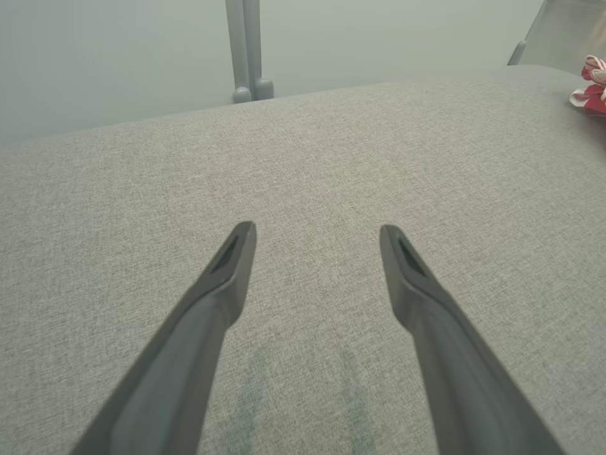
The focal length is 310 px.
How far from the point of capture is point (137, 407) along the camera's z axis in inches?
2.20

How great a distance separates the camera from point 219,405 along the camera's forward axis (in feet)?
0.498

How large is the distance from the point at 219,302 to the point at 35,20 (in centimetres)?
56.7

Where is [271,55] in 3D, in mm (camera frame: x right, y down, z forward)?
(-63, -345, 602)

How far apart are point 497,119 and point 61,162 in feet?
1.446

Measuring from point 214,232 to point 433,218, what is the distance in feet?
0.528

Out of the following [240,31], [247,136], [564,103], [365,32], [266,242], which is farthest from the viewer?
[365,32]

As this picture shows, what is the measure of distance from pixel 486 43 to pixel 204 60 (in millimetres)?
812

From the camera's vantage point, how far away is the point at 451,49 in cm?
80.8

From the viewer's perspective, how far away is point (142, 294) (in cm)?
18.3

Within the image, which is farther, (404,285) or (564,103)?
(564,103)

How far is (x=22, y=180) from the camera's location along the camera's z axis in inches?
9.50

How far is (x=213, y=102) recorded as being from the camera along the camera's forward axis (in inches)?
23.84

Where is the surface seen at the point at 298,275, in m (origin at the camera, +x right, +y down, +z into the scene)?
(-0.002, 0.030, 0.196)

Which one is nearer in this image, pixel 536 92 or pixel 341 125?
pixel 341 125

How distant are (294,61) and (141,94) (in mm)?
308

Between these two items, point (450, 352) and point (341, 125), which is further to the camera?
point (341, 125)

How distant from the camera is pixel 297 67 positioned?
0.645m

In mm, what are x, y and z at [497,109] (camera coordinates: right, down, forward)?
(233, -141, 355)

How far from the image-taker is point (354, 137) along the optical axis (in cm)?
29.5

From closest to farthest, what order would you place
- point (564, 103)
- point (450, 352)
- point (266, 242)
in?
point (450, 352), point (266, 242), point (564, 103)

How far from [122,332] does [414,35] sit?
84.6 centimetres

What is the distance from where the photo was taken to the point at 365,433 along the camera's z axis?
0.150m
